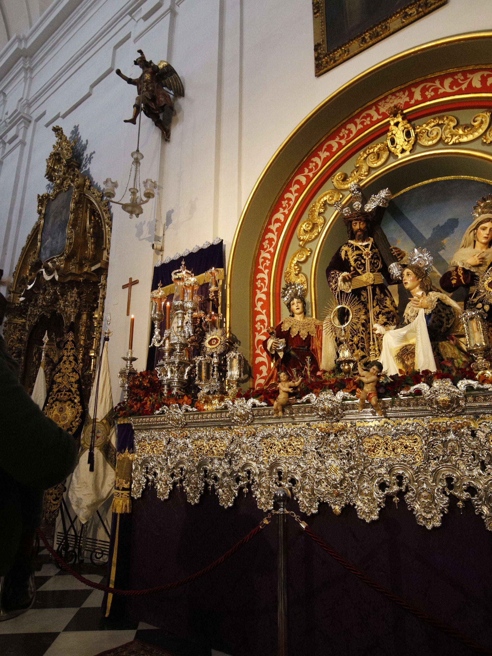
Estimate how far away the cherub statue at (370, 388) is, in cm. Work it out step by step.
Endpoints: (375, 360), (378, 415)
True span ≈ 31.2 cm
Span in the image = √((378 − 375)² + (415 − 360)²) = 55 px
Focal length ≈ 480 px
Distance = focal length × true span ÷ span in the image = 480 × 31.2 ÷ 55 = 272.3 cm
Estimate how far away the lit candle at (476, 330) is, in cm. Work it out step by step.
Endpoints: (472, 318), (477, 347)
True span ≈ 19.0 cm
Span in the image = √((477 − 472)² + (347 − 318)²) = 29 px
Distance = focal length × true span ÷ span in the image = 480 × 19.0 ÷ 29 = 314.5 cm
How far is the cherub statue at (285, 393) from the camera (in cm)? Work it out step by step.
Endpoints: (290, 378), (273, 414)
True span ≈ 25.0 cm
Span in the image = √((290 − 273)² + (414 − 378)²) = 40 px
Distance = focal length × true span ÷ span in the image = 480 × 25.0 ÷ 40 = 300.0 cm
